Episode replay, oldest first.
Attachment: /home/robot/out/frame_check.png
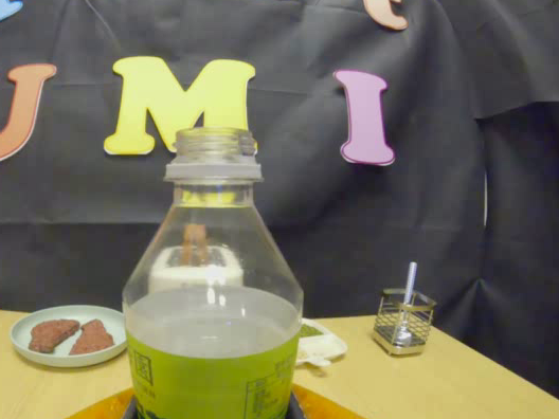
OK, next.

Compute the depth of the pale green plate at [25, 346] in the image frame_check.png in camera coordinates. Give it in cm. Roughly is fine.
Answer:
36
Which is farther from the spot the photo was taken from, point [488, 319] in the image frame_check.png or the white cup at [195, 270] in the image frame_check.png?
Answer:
point [488, 319] in the image frame_check.png
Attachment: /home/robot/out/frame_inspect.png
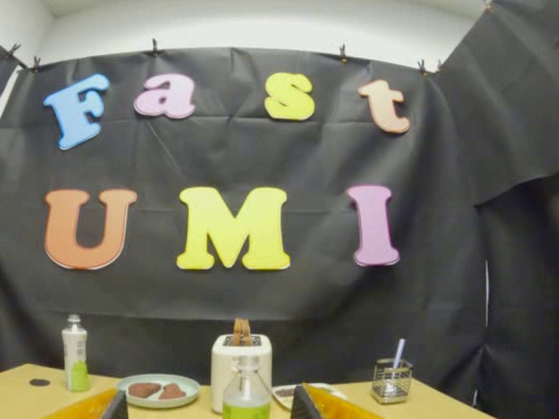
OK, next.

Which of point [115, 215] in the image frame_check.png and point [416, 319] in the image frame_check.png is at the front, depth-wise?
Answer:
point [416, 319] in the image frame_check.png
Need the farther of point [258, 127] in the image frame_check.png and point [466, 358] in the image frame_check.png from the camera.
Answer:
point [258, 127] in the image frame_check.png
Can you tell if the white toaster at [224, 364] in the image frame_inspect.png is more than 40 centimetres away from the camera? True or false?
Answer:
True
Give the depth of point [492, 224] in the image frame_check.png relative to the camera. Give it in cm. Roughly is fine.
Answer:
93
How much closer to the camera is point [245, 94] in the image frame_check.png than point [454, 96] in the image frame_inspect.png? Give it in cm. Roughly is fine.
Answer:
50
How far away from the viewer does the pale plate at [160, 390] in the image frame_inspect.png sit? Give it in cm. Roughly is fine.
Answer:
66
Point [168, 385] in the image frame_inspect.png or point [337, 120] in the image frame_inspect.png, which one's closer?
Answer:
point [168, 385] in the image frame_inspect.png
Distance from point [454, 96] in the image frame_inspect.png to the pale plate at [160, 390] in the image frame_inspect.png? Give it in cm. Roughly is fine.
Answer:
160
